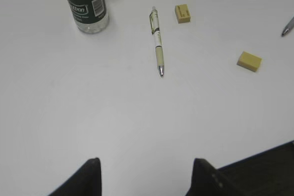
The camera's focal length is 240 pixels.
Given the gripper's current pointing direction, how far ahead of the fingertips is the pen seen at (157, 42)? 32.1 cm
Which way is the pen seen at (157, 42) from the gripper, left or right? right
